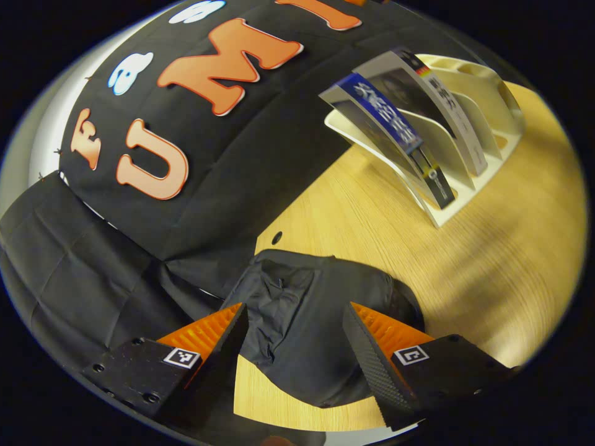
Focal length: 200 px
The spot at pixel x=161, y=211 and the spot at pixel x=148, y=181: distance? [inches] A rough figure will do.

About 6 inches

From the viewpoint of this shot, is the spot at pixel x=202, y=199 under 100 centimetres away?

Yes

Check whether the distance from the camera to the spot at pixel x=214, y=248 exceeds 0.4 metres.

Yes

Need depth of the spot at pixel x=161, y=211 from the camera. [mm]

About 692 millimetres

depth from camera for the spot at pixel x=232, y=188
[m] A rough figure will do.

About 0.68 metres

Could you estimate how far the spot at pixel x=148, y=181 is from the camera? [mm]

About 594 millimetres

